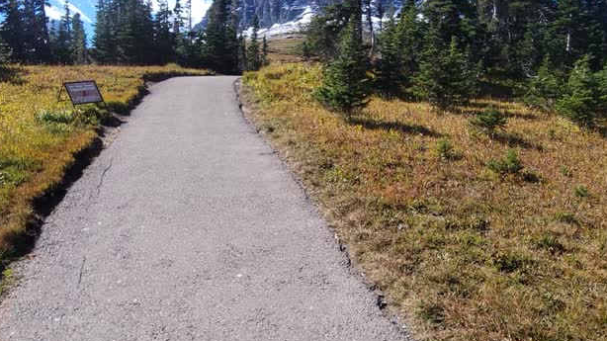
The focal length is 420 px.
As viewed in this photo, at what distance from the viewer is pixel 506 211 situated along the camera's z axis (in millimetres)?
8003

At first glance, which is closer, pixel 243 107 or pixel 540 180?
pixel 540 180

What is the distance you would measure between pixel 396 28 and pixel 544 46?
696 inches

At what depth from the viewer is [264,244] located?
658 centimetres

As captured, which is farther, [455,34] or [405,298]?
[455,34]

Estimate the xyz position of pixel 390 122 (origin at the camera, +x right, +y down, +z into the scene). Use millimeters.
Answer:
(3191, -1787, 15610)

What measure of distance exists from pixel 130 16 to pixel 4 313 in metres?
57.8

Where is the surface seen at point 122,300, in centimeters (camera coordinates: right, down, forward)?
(-222, 160, 518)

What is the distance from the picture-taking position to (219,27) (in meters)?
56.8

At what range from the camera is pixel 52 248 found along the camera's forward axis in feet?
21.1

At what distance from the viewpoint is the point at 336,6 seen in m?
33.3

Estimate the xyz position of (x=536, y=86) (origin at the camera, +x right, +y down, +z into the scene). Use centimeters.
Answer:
(1326, -479, 2412)

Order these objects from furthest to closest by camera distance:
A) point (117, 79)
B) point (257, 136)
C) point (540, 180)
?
point (117, 79)
point (257, 136)
point (540, 180)

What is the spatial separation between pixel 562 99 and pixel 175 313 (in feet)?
70.4

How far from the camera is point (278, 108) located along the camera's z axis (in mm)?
16989

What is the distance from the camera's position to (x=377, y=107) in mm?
19482

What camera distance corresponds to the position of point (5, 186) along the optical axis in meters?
7.93

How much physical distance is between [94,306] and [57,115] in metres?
10.9

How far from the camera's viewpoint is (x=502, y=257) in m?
6.06

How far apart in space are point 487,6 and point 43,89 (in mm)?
47736

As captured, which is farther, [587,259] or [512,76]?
[512,76]

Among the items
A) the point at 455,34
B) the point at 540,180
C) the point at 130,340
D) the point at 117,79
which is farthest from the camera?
the point at 455,34

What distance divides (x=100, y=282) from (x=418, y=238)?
4565mm
